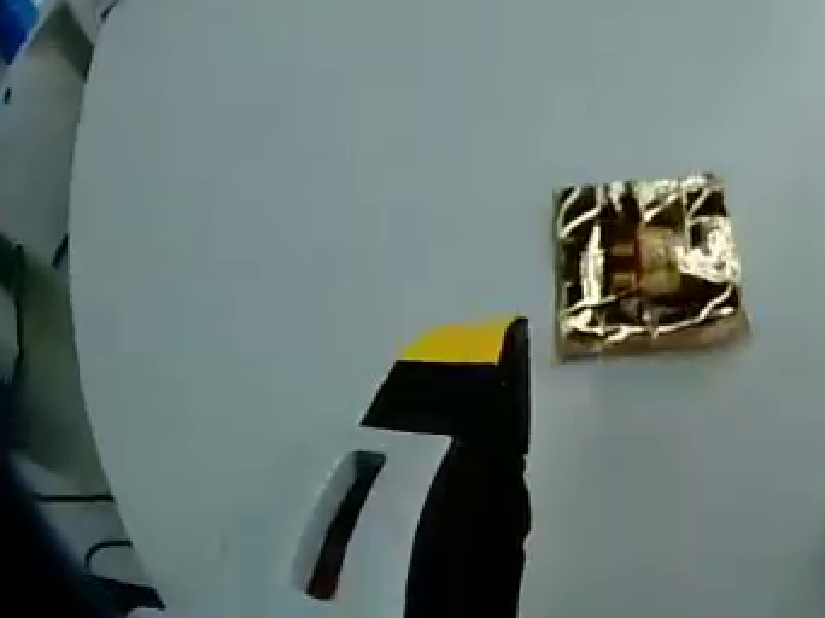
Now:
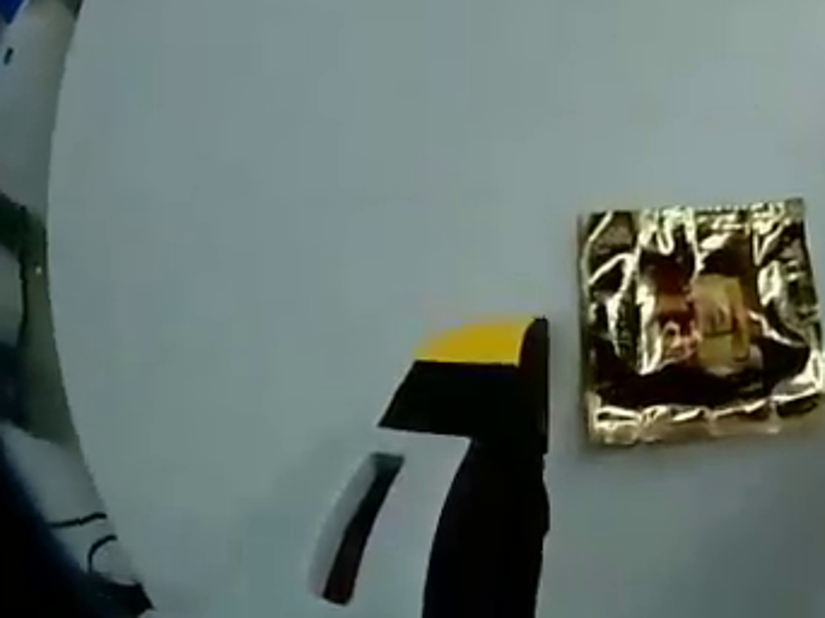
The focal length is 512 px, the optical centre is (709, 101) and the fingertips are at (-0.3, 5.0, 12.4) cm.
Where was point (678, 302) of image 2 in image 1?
[626, 248]
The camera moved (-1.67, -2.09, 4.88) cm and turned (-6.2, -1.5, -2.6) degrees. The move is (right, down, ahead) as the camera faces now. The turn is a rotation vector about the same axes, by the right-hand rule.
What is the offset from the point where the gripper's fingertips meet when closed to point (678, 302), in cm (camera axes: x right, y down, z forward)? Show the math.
In image 1: (626, 248)
Lens distortion: small
Without the rotation = (626, 248) rotated by (6.2, 1.5, 2.6) degrees = (636, 186)
Disparity in y = 186 - 302 = -116 px
Pixels from centre = 186 - 101 = 85 px
Depth = (focal length · move down - pixels from centre · move ahead) / disparity = (512 · (-2.09) - 85 · 4.88) / (-116) = (-1070.08 - 414.8) / (-116) = -1484.88 / (-116) = 12.8 cm
Right of the camera ≈ -0.8 cm
Down from the camera ≈ 5.3 cm
From the fingertips = (right, down, depth) - fingertips = (-0.8, 5.3, 12.8) - (-0.3, 5.0, 12.4) = (-0.5, 0.3, 0.4) cm
Between the fingers? yes
